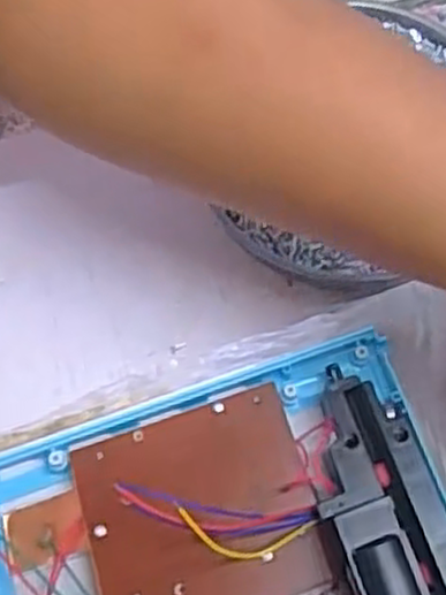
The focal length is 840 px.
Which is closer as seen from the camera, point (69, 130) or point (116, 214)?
point (69, 130)

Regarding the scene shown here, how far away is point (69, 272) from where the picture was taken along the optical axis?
1.200ft

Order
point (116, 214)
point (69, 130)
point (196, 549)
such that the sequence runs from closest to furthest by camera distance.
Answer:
1. point (69, 130)
2. point (196, 549)
3. point (116, 214)

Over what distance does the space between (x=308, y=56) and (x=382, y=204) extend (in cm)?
4.5

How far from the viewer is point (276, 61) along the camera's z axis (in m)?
0.22

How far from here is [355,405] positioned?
282mm

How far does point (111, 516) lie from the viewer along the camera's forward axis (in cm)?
28.8

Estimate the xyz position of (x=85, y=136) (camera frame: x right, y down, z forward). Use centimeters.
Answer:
(-4.1, -4.9, 25.8)

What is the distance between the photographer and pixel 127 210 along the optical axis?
1.228ft

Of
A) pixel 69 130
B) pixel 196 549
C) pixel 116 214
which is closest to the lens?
pixel 69 130

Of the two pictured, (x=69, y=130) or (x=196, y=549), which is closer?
(x=69, y=130)

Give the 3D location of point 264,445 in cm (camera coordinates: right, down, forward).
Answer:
(1.5, 5.0, 29.3)

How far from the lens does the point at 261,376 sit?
300 millimetres

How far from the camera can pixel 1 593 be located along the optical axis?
298mm

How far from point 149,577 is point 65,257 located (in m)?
0.14

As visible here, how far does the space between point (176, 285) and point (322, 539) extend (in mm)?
126

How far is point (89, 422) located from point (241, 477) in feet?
0.18

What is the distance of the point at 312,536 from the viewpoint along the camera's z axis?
0.929 ft

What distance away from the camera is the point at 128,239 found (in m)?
0.37

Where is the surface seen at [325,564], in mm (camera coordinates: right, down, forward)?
(34, 86, 281)

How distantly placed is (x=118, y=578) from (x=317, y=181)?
14.7cm

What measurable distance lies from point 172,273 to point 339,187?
16.1 cm
